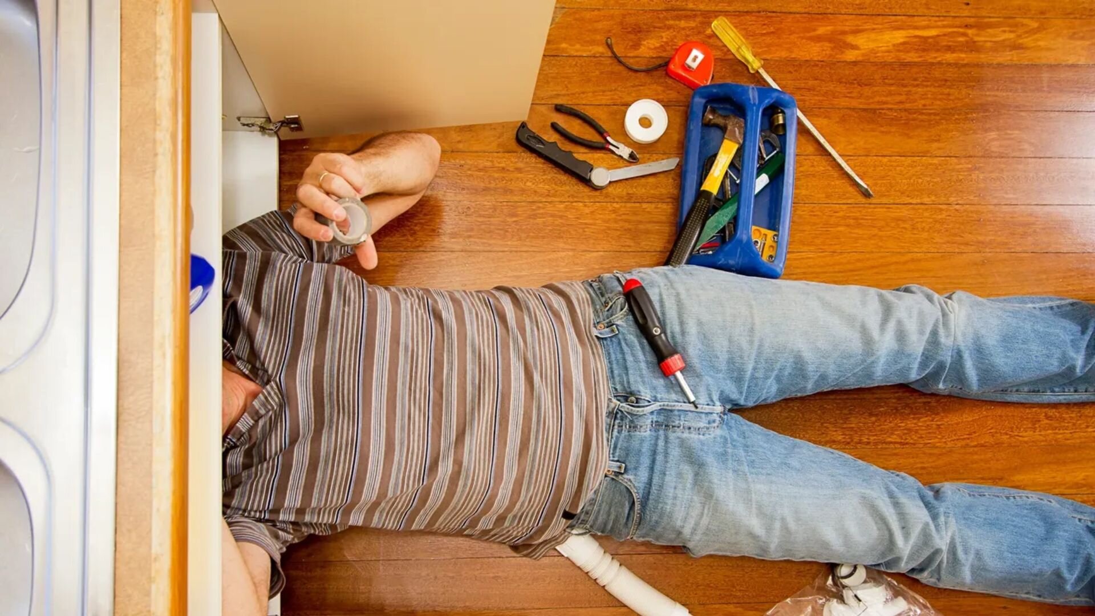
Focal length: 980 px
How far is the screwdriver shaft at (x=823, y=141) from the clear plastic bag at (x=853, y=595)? The screwdriver shaft at (x=823, y=141) and the clear plastic bag at (x=853, y=595) sit about 76 cm from each other.
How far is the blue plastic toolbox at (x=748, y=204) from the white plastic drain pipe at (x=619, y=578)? The blue plastic toolbox at (x=748, y=204) and the white plastic drain pipe at (x=619, y=578) sit about 64 cm from each other.
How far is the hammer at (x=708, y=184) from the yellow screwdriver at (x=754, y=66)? The hammer at (x=708, y=184) and the yellow screwdriver at (x=754, y=66) sit about 26 cm from each other.
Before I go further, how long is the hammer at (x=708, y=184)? The longest measurement of the hammer at (x=708, y=184) is around 26 cm.
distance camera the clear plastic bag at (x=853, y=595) The camera sees the clear plastic bag at (x=853, y=595) at a depth of 156 cm.
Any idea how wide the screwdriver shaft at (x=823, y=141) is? Side to side, the width of the screwdriver shaft at (x=823, y=141) is about 1 cm.
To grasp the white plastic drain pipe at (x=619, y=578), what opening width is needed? The white plastic drain pipe at (x=619, y=578) is approximately 5 cm in width.
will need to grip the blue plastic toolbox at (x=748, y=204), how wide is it The blue plastic toolbox at (x=748, y=204) is roughly 19 cm across.
